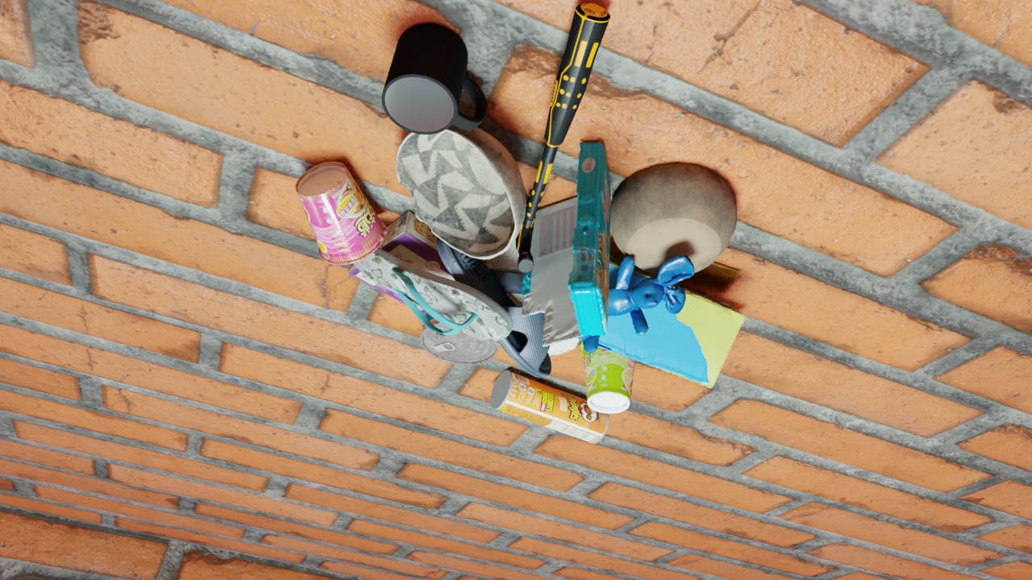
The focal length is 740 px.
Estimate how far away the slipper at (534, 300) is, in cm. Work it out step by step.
Edges: (512, 245), (579, 341)
True span parallel to the image plane ≈ 17.3 cm
Span in pixels = √((579 − 512)² + (341 − 245)²) = 117 px
Depth = focal length × true span / span in pixels = 740 × 17.3 / 117 = 109.4 cm
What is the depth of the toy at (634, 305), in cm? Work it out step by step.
Edges: (585, 350), (689, 258)
True span parallel to the image plane ≈ 18.0 cm
Span in pixels = √((689 − 585)² + (350 − 258)²) = 139 px
Depth = focal length × true span / span in pixels = 740 × 18.0 / 139 = 95.8 cm
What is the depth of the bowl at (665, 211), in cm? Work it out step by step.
Edges: (610, 217), (736, 217)
True span parallel to the image plane ≈ 16.2 cm
Span in pixels = 736 − 610 = 126 px
Depth = focal length × true span / span in pixels = 740 × 16.2 / 126 = 95.1 cm
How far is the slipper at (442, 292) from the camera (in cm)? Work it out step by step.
Edges: (357, 261), (507, 336)
True span parallel to the image plane ≈ 22.5 cm
Span in pixels = √((507 − 357)² + (336 − 261)²) = 168 px
Depth = focal length × true span / span in pixels = 740 × 22.5 / 168 = 99.1 cm
